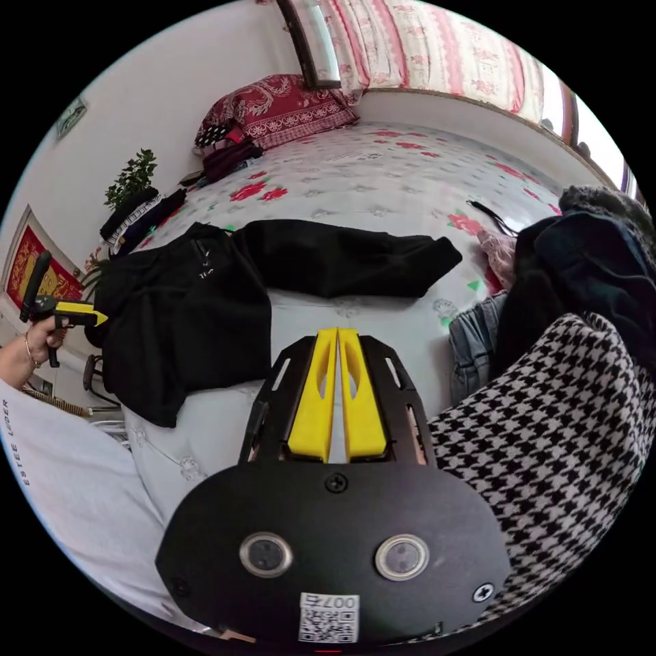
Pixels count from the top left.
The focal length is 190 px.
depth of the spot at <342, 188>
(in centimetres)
About 42.2 cm
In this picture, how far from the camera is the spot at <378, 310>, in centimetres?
About 23.9 cm
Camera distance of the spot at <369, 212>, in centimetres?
About 34.7 cm
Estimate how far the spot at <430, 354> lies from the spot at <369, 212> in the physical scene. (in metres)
About 0.312 m
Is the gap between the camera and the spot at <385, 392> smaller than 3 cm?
No
